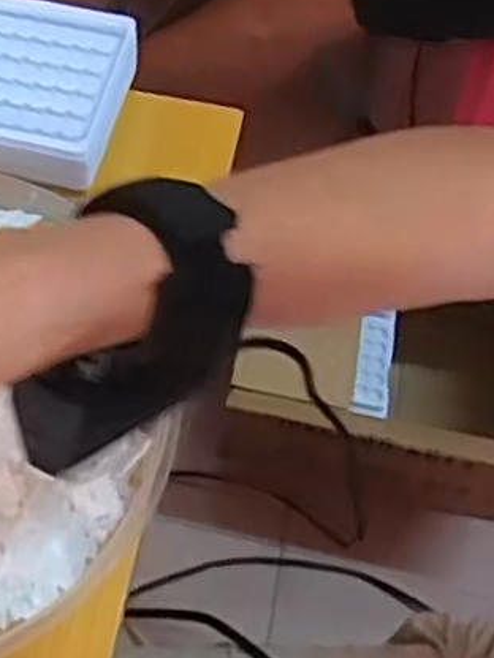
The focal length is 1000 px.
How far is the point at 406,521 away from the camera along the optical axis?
0.971 metres

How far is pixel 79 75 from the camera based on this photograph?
51.4 centimetres

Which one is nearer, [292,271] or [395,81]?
[292,271]

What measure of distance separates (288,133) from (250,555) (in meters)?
0.445

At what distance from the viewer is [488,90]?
103.5 cm

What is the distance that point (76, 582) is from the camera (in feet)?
1.325

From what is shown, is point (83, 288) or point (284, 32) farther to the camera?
point (284, 32)

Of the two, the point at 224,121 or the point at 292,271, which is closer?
the point at 292,271

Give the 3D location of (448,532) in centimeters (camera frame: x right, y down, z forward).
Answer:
(18.2, 18.3, 97.1)

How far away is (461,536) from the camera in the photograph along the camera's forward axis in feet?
3.176

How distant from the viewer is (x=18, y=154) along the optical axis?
1.620 ft

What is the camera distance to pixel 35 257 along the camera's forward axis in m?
0.265

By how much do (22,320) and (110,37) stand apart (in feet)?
1.035

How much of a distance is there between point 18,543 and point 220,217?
0.569 ft

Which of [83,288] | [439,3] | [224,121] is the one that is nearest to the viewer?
[83,288]

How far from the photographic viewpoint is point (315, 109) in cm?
107.7

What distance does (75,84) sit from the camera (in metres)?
0.511

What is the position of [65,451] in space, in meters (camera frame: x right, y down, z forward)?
(-0.057, 0.038, 0.317)

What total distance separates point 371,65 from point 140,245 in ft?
2.673

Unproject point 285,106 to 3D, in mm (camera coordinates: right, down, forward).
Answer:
(42, -240, 1073)

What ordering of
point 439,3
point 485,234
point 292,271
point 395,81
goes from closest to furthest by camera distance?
point 292,271 < point 485,234 < point 439,3 < point 395,81

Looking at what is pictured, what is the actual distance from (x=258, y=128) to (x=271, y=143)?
0.022m

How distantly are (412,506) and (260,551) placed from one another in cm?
15.0
